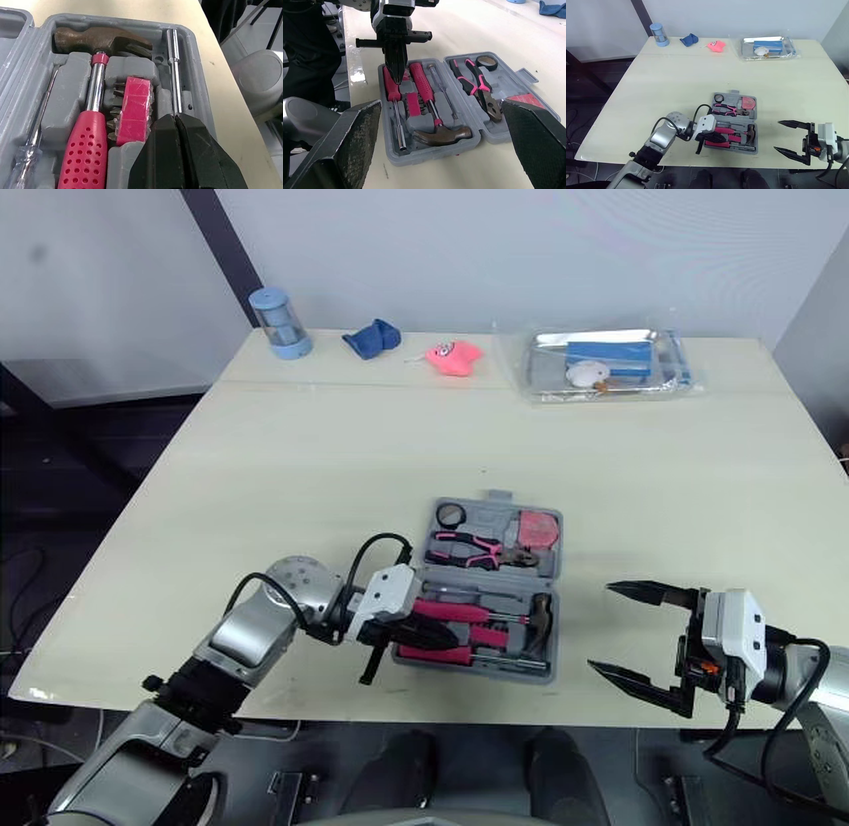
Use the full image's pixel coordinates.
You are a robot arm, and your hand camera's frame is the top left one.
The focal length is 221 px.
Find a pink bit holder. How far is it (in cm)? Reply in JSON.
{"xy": [134, 107], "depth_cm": 13.3}
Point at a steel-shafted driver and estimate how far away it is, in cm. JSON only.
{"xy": [174, 77], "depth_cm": 15.3}
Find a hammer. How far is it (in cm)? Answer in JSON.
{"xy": [90, 133], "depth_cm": 11.8}
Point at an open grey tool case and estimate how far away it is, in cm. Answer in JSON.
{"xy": [3, 17], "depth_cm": 16.4}
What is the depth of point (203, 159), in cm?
6.5
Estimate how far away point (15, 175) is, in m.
0.10
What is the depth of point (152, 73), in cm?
14.9
